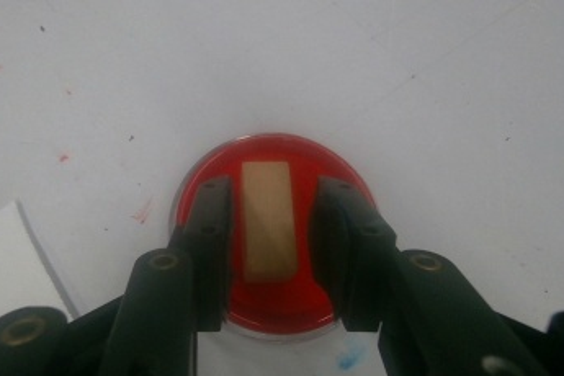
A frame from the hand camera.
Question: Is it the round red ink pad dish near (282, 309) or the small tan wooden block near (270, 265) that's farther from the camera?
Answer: the round red ink pad dish

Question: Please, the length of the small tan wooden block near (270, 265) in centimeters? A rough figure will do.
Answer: It's about 3 cm long.

